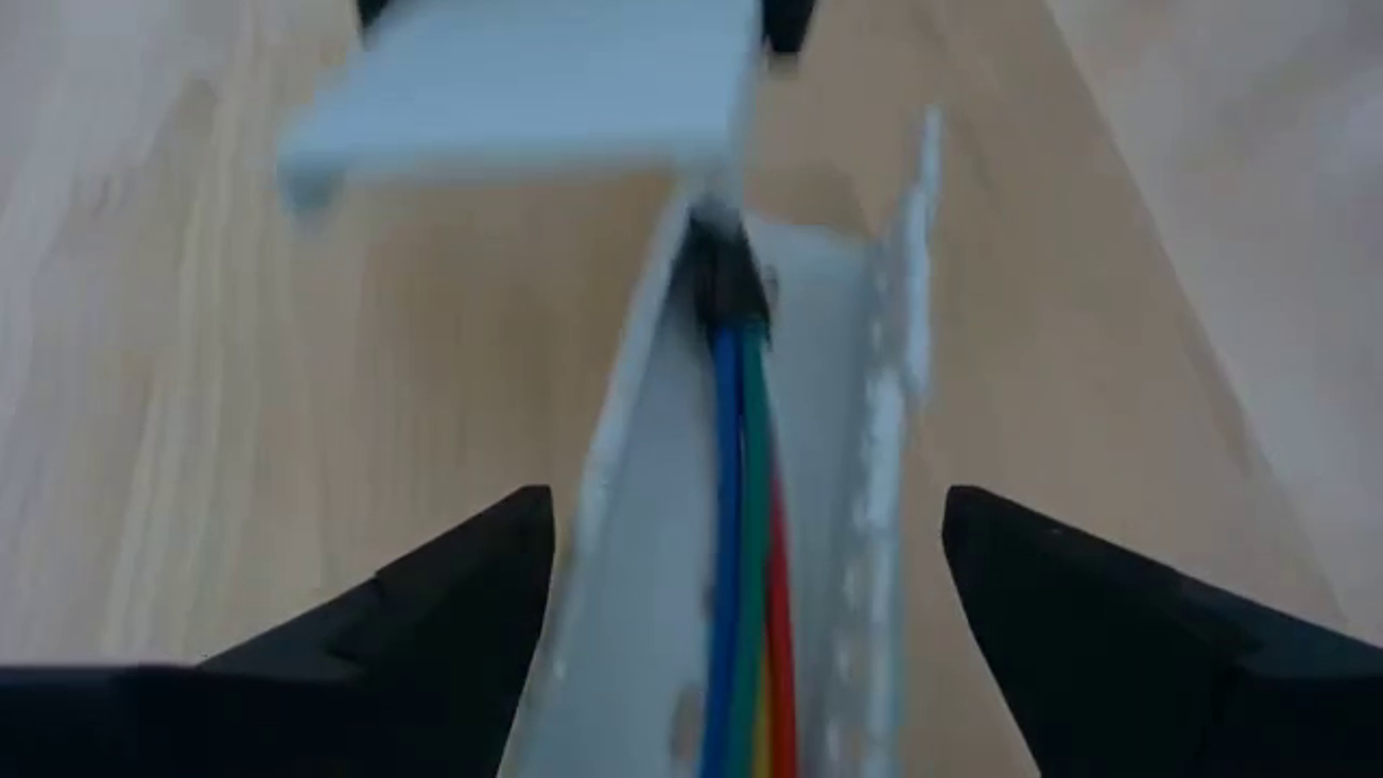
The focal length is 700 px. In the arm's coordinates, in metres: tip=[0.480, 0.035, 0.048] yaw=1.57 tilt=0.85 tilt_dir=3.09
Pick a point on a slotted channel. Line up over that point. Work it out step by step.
Slotted channel: at (647, 467)
Going straight down, the gripper lands at: (736, 574)
Offset right in the image ~ -0.019 m
Offset up in the image ~ 0.022 m
Image right, in the arm's axes = (cos(yaw), sin(yaw)) = (cos(1.57), sin(1.57)) = (0.001, 1.000)
Image up, in the arm's axes = (-sin(yaw), cos(yaw)) = (-1.000, 0.001)
Move = offset right * image right + offset up * image up = -0.019 * (0.001, 1.000) + 0.022 * (-1.000, 0.001) = (-0.022, -0.019) m
New position = tip + move = (0.480, 0.035) + (-0.022, -0.019) = (0.458, 0.016) m
Length of the move = sqrt((-0.022)**2 + (-0.019)**2) = 0.029 m
Lined up before moving (within 0.02 m)? 0.029 >= 0.02, so no
